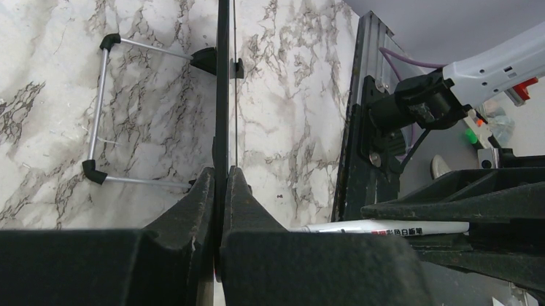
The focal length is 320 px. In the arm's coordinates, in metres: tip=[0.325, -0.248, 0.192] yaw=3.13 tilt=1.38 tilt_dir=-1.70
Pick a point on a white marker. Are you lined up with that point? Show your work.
White marker: pixel (455, 227)
Where the gripper would land if lowered straight down: (126, 232)
Offset right in the image ≈ 0.115 m
Offset up in the image ≈ -0.021 m
Image right, in the arm's axes = (cos(yaw), sin(yaw)) = (cos(3.13), sin(3.13)) = (-1.000, 0.012)
Image up, in the arm's axes = (-sin(yaw), cos(yaw)) = (-0.012, -1.000)
Move = offset right × image right + offset up × image up = 0.115 × (-1.000, 0.012) + (-0.021) × (-0.012, -1.000) = (-0.115, 0.022) m
New position = tip + move = (0.325, -0.248) + (-0.115, 0.022) = (0.210, -0.226) m
Distance to move = √((-0.115)² + 0.022²) = 0.117 m
Lined up (within 0.02 m)? 0.117 ≥ 0.02, so no
